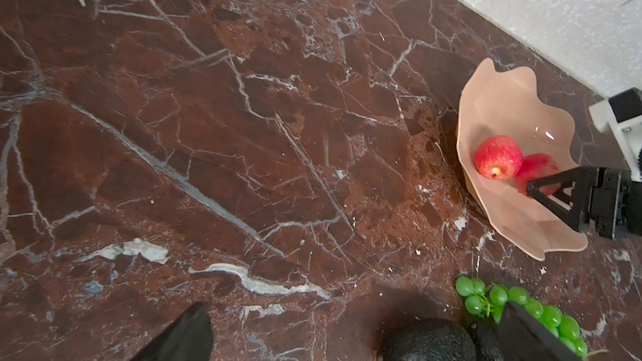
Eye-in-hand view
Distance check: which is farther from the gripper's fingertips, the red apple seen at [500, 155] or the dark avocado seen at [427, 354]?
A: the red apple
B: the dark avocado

A: the red apple

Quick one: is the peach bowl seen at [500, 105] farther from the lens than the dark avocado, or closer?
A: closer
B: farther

B: farther

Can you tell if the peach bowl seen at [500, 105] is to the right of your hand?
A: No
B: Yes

B: Yes

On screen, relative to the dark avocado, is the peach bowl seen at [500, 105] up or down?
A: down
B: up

B: up

